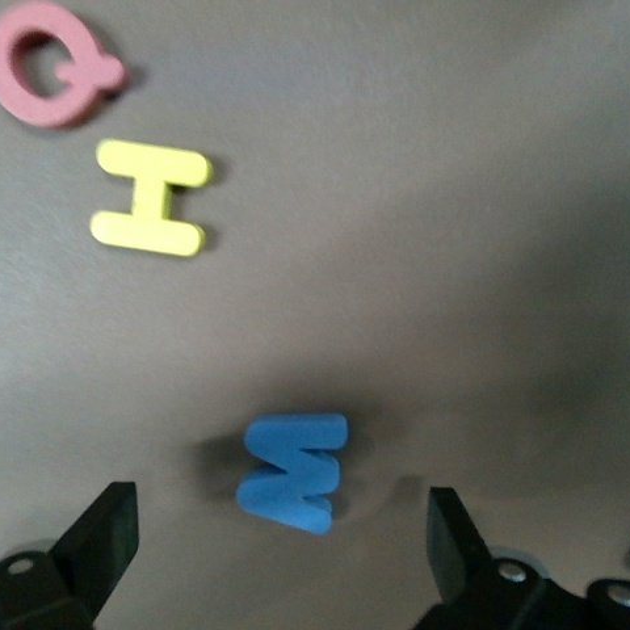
Prompt: What is the distance between the camera and the blue W-shaped letter, in centimeters?
Response: 16.0

Prompt: Where does the blue W-shaped letter lie vertically with respect to the gripper's line of approach, according to the wrist camera, in centimeters? Positive means down.
Response: -0.8

